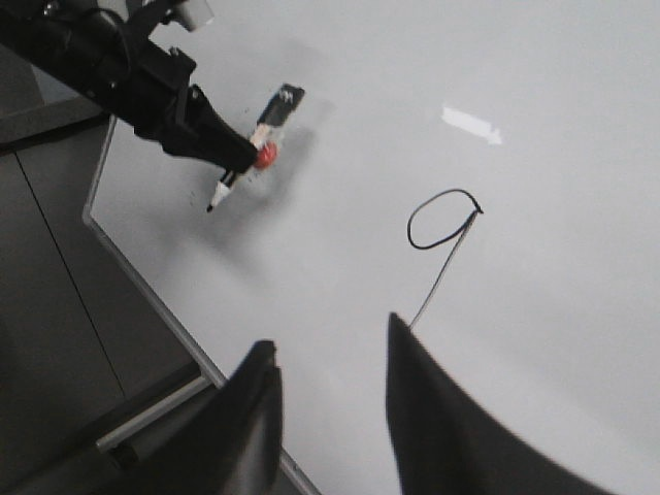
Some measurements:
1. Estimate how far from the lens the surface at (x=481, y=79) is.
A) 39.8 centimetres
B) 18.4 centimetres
A
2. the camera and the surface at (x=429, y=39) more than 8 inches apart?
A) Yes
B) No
A
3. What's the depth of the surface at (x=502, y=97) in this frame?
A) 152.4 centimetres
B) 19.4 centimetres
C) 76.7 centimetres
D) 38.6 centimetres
D
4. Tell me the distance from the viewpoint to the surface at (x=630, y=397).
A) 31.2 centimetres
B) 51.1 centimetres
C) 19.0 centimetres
A
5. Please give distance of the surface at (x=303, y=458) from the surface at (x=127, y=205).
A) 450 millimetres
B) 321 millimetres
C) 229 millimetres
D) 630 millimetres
A
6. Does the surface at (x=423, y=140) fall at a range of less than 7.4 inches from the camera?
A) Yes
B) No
B
